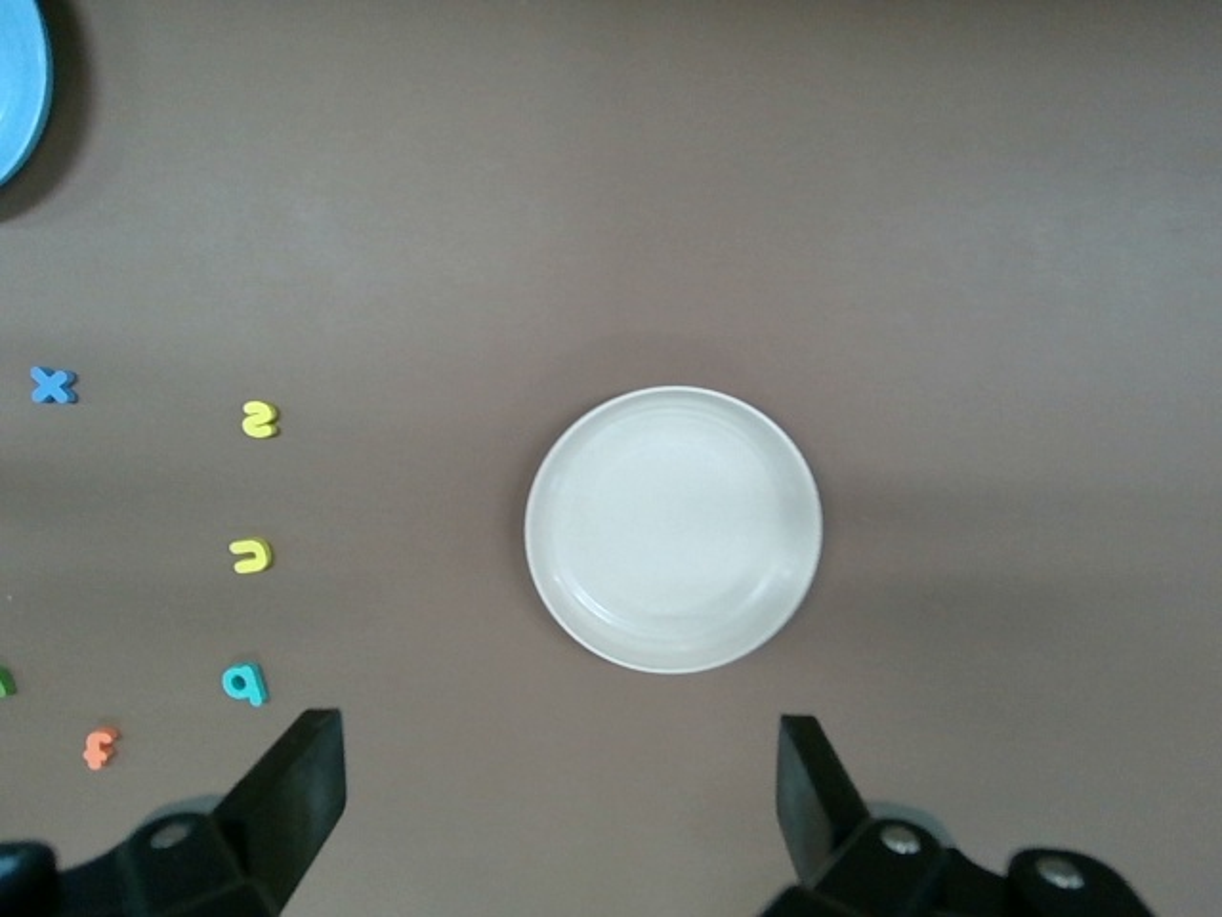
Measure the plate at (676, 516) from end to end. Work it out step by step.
Real size ≈ 19.9 cm
Edge pixels: (526, 529), (821, 529)
Size in the image = 821 - 526 = 295 px
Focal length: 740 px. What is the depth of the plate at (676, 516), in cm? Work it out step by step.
Depth = focal length × real size / size in the image = 740 × 19.9 / 295 = 49.9 cm
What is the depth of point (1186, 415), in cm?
50.5
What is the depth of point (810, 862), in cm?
12.4
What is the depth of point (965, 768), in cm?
54.5
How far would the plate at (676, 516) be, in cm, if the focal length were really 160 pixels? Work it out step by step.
Depth = focal length × real size / size in the image = 160 × 19.9 / 295 = 10.8 cm
